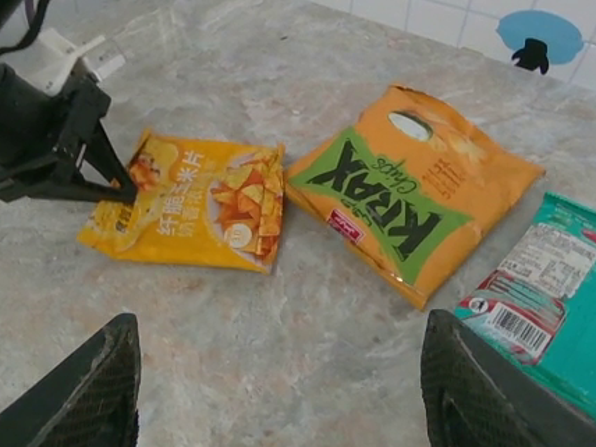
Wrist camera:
the orange packet at column 412, row 183 broader than 7.1 centimetres
(1) Yes
(2) No
1
I need the actual distance from the teal packet at column 595, row 305 to the orange packet at column 412, row 183, not the on-screen one.
(1) 10.3 centimetres
(2) 14.8 centimetres
2
Range to the teal packet at column 595, row 305?
(1) 34.5 centimetres
(2) 15.9 centimetres
1
